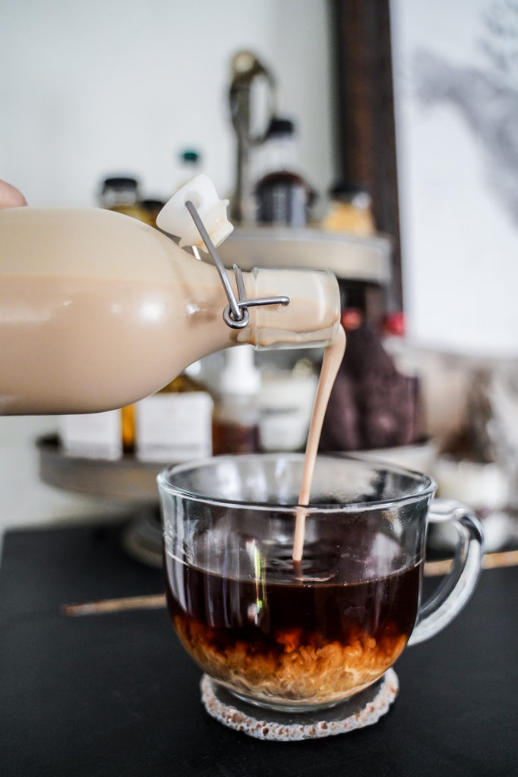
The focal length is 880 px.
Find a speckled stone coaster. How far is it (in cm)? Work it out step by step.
Position in the image: (301, 720)
Endpoints: (209, 714), (388, 709)
Size in the image = √((388 − 209)² + (714 − 709)²) = 179 px
Real size ≈ 8.2 cm
Distance = focal length × real size ÷ size in the image = 880 × 8.2 ÷ 179 = 40.3 cm
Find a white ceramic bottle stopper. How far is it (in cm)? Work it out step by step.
Position in the image: (204, 209)
Endpoints: (156, 218), (225, 211)
Size in the image = √((225 − 156)² + (218 − 211)²) = 69 px
Real size ≈ 2.9 cm
Distance = focal length × real size ÷ size in the image = 880 × 2.9 ÷ 69 = 37.0 cm
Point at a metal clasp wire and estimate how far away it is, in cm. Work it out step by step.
Position in the image: (235, 305)
Endpoints: (185, 202), (249, 319)
Size in the image = √((249 − 185)² + (319 − 202)²) = 133 px
Real size ≈ 5.4 cm
Distance = focal length × real size ÷ size in the image = 880 × 5.4 ÷ 133 = 35.7 cm
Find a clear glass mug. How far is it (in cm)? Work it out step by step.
Position in the image: (317, 593)
Endpoints: (167, 570), (478, 575)
Size in the image = √((478 − 167)² + (575 − 570)²) = 311 px
Real size ≈ 13.8 cm
Distance = focal length × real size ÷ size in the image = 880 × 13.8 ÷ 311 = 39.0 cm
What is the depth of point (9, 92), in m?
0.76
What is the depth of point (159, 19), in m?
0.79
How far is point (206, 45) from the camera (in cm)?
80.8
